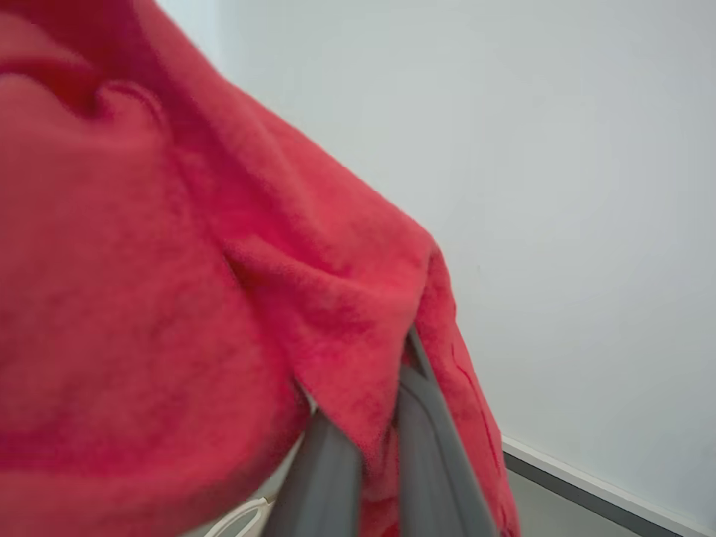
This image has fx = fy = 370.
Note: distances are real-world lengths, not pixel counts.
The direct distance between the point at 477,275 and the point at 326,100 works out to 40.9 cm.
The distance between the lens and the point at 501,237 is 53.1 cm.
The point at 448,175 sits 55.9 cm from the camera.
